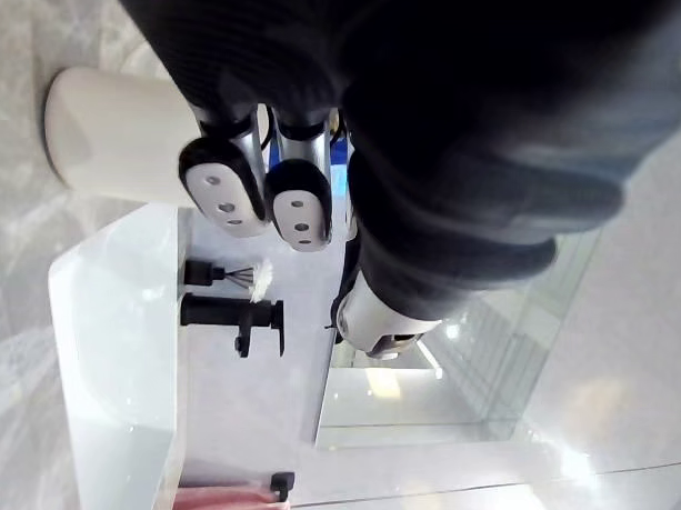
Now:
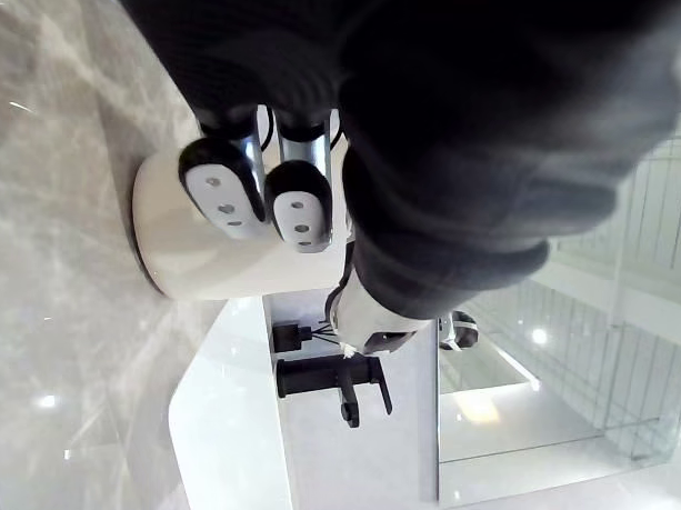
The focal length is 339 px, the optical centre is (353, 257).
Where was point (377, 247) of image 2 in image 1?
on the gripper
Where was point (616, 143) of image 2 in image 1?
on the gripper
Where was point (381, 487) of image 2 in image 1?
[264, 421]
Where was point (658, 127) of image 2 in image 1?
on the gripper
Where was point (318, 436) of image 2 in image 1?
[214, 366]
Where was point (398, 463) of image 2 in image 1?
[284, 403]
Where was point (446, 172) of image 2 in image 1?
on the gripper
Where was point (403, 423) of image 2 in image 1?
[296, 369]
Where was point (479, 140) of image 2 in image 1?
on the gripper
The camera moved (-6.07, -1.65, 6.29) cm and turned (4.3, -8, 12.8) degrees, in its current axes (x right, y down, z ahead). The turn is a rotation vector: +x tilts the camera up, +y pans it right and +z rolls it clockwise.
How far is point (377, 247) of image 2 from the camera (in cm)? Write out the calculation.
In image 1: it moves with the camera, so can't triangulate
Estimated depth ~ 8.6 cm
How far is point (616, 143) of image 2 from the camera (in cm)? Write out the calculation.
In image 1: it moves with the camera, so can't triangulate
Estimated depth ~ 5.8 cm
